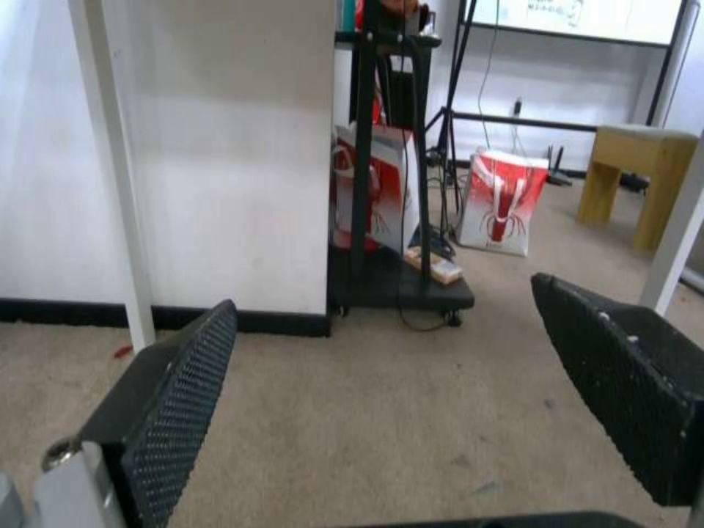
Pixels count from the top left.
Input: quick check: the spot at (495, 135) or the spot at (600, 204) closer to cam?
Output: the spot at (600, 204)
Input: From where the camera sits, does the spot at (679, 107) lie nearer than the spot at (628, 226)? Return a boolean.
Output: false
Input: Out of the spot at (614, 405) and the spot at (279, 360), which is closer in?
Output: the spot at (614, 405)
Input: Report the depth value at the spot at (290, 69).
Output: 2.4 ft
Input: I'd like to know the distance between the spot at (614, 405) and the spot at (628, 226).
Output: 7.8 ft
